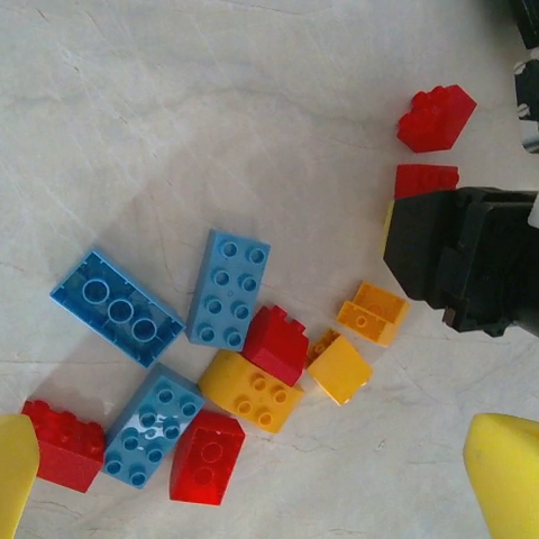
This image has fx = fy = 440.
Question: If I nudge the yellow brick located at (235, 384) away from the blue brick located at (104, 298), which way does it travel in the photo, left or right?
Answer: right

Question: If you scatter-plot the objects' pixel coordinates on matplotlib's default y-up axes without inverting them, which of the red lego located at (70, 442) or the blue lego located at (235, 258) is plotted higher?
Answer: the red lego

Question: Suppose the red lego located at (70, 442) gets packed so it sits right over the blue lego located at (235, 258). In the photo, does the red lego located at (70, 442) move left or right?
Answer: right

Question: In a list sorted by increasing x-coordinate, would an object exactly at the image centre come before or after the blue brick located at (104, 298)?
Answer: after

Question: As a diptych made by cutting this image in two, which panel omits the red lego located at (70, 442), left or right?
Answer: right

